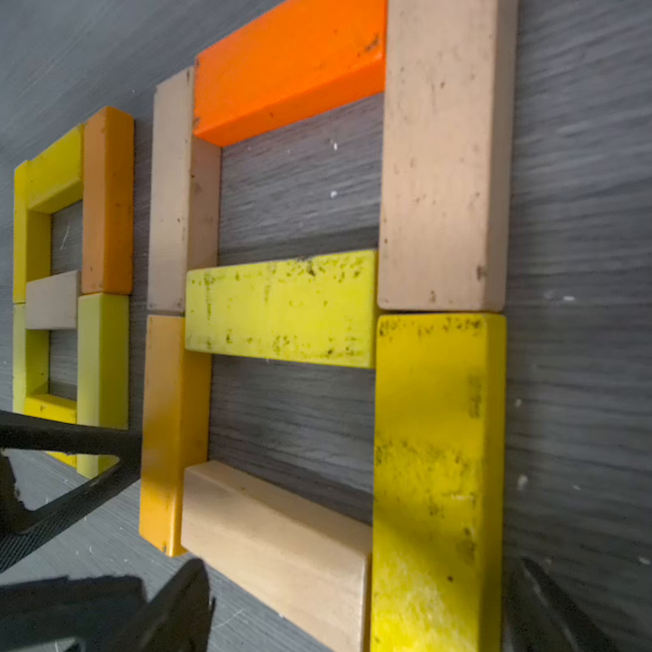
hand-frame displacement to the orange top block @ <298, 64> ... Left: 2.3 cm, up: 10.0 cm and forward: 8.6 cm.
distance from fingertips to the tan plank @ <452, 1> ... 12.5 cm.
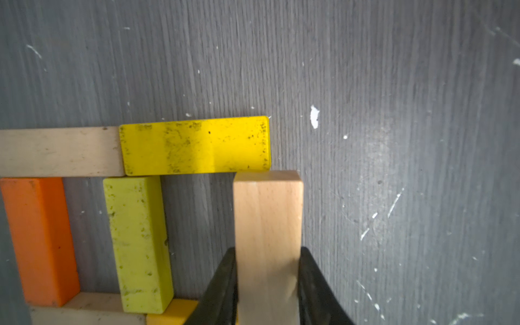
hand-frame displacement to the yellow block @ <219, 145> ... Left: 2.6 cm, up: 4.6 cm and forward: 3.4 cm.
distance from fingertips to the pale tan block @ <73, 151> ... 13.2 cm.
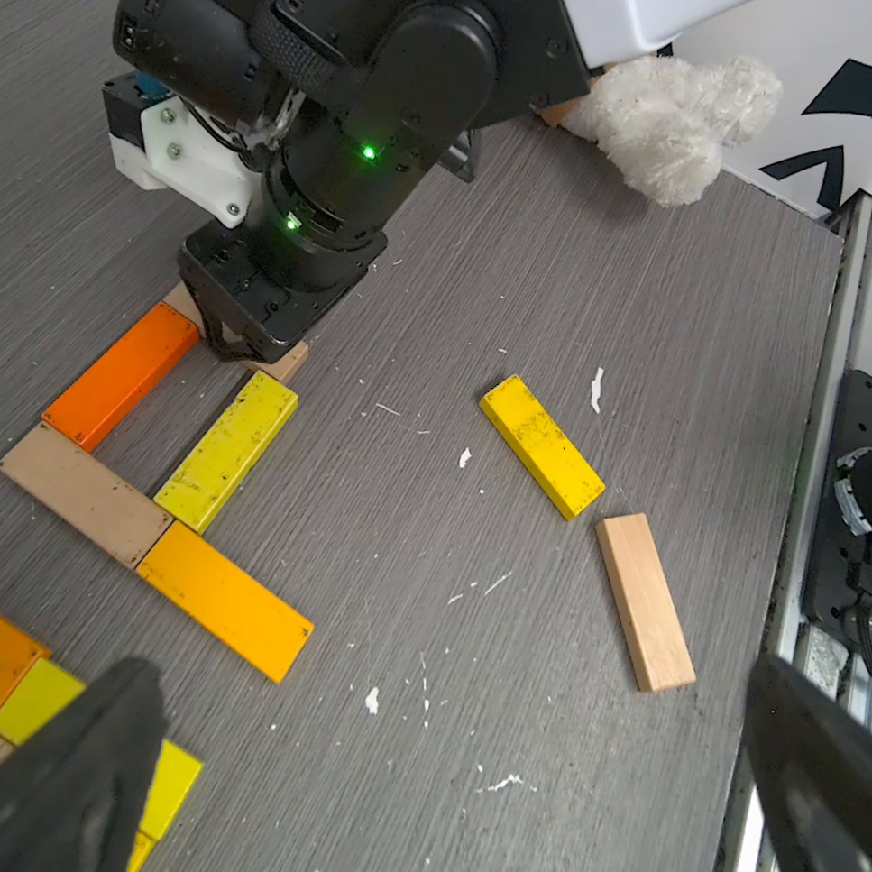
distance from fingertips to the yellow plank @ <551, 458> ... 29.8 cm.
